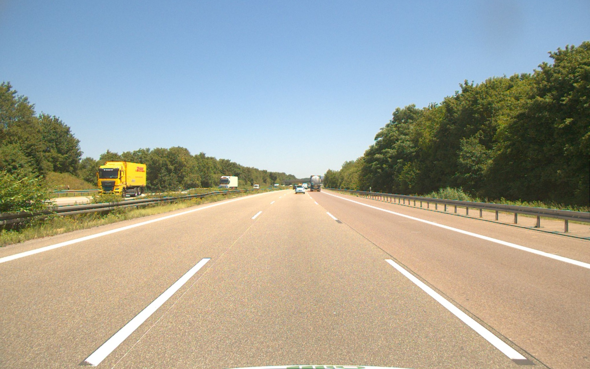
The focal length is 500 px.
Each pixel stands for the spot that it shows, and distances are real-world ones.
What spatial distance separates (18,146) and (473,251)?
59366 millimetres

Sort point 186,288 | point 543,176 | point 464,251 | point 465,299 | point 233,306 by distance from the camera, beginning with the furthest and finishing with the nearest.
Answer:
point 543,176, point 464,251, point 186,288, point 465,299, point 233,306

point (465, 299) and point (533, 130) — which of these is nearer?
point (465, 299)

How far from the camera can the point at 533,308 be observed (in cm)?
641

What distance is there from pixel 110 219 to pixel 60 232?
205 inches

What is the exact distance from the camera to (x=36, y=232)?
14517 millimetres

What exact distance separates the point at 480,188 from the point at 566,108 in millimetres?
13495

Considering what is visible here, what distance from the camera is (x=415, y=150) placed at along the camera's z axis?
69.7 m

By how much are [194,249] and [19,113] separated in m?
60.9

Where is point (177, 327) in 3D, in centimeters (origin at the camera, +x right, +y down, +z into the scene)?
(-135, 153, 547)

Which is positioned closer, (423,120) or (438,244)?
(438,244)

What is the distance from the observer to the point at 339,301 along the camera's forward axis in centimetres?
664

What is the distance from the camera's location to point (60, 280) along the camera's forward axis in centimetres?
797

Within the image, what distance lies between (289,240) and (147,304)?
760cm

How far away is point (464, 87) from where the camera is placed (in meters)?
59.5

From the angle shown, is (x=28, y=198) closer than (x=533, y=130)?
Yes

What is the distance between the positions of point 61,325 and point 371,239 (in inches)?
404

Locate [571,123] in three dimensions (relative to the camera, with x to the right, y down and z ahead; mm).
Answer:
(18802, -3855, 34334)

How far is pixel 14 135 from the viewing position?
5937 centimetres

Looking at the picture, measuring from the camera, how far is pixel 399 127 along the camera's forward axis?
78929 mm

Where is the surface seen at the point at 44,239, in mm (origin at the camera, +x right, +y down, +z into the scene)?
(-7029, 1519, 13646)

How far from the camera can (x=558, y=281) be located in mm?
8219

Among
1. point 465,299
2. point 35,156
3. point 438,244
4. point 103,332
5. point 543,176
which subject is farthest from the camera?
point 35,156
